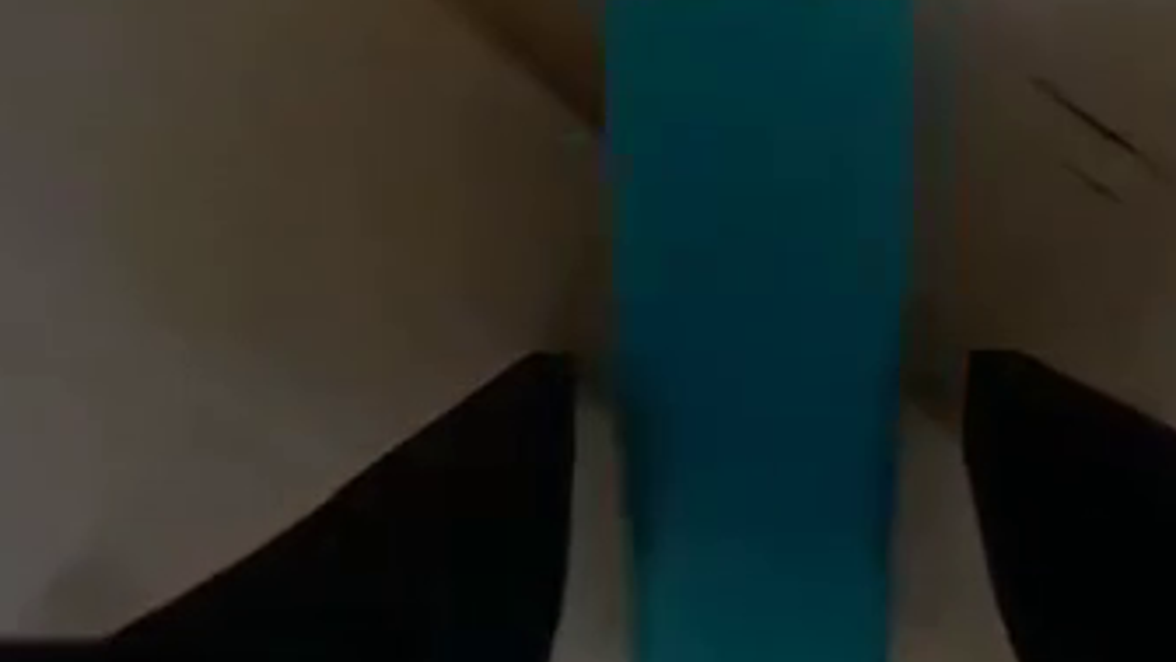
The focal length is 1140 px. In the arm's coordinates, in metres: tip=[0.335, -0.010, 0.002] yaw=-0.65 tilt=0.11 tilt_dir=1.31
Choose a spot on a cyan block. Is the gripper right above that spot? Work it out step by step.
Cyan block: at (754, 373)
Spot straight below the gripper: (773, 404)
Error right in the image ≈ -0.002 m
Error up in the image ≈ 0.008 m
Image right, in the arm's axes = (cos(yaw), sin(yaw)) = (cos(-0.65), sin(-0.65)) = (0.796, -0.605)
Image up, in the arm's axes = (-sin(yaw), cos(yaw)) = (0.605, 0.796)
Move = error right × image right + error up × image up = -0.002 × (0.796, -0.605) + 0.008 × (0.605, 0.796) = (0.003, 0.008) m
New position = tip + move = (0.335, -0.010) + (0.003, 0.008) = (0.338, -0.002) m
Length of the move = √(0.003² + 0.008²) = 0.009 m
Lined up (within 0.02 m)? 0.009 < 0.02, so yes
